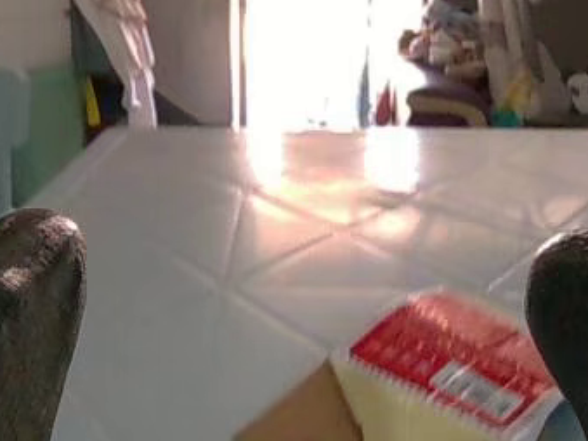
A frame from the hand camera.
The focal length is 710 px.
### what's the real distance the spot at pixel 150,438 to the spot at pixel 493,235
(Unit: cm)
Close to 29 centimetres.

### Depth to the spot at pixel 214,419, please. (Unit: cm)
Around 29 centimetres.

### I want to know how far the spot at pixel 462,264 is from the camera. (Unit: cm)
44 centimetres, roughly.

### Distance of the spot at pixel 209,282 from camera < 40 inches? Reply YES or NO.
YES

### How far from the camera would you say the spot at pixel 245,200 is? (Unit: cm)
Approximately 55 centimetres.

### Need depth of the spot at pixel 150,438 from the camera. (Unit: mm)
It's 282 millimetres away.

